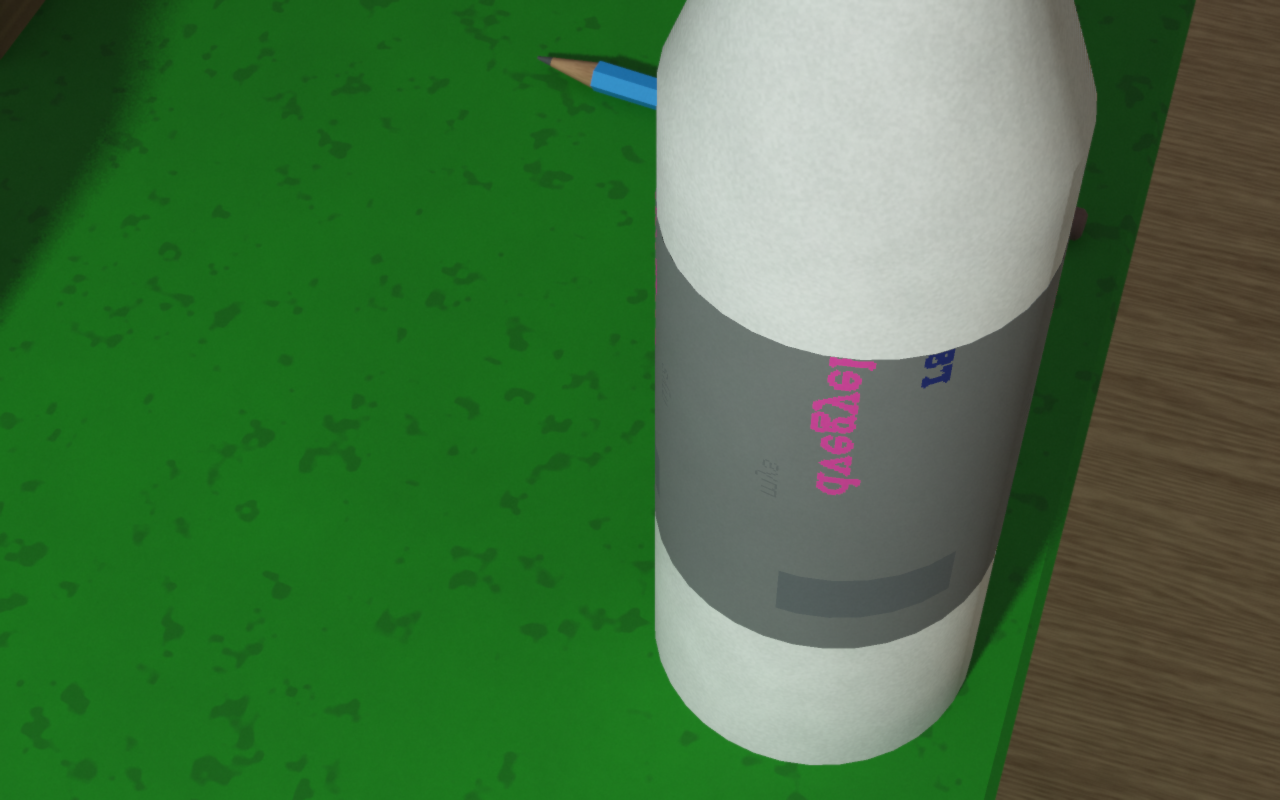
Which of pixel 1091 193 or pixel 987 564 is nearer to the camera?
pixel 987 564

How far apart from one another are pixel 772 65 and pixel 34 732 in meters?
0.202

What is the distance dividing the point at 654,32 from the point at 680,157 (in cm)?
22.5

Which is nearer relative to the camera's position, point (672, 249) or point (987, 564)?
point (672, 249)

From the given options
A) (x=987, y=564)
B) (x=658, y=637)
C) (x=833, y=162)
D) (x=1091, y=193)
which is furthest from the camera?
(x=1091, y=193)

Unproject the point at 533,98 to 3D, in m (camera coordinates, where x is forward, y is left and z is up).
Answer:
(0.482, 0.025, 0.070)

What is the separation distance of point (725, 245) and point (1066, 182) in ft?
0.150

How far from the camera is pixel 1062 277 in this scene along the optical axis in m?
0.447

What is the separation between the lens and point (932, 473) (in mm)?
309

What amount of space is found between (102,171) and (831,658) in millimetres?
216

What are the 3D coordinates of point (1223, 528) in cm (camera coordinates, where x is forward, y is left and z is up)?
(116.7, -32.6, -7.2)

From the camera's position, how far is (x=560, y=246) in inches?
17.85

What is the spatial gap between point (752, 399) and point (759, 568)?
4.2cm

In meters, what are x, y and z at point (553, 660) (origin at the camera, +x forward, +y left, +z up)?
(0.389, 0.016, -0.049)

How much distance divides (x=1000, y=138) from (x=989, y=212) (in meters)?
0.010

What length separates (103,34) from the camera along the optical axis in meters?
0.496

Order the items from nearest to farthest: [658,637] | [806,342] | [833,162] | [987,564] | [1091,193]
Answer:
[833,162] < [806,342] < [987,564] < [658,637] < [1091,193]

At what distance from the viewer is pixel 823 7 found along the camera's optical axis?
25.2 centimetres

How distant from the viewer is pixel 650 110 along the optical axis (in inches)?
18.88

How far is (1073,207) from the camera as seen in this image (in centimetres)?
28.6

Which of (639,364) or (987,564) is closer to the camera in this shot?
(987,564)

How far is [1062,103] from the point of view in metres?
0.269

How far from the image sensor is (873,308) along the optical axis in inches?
10.89
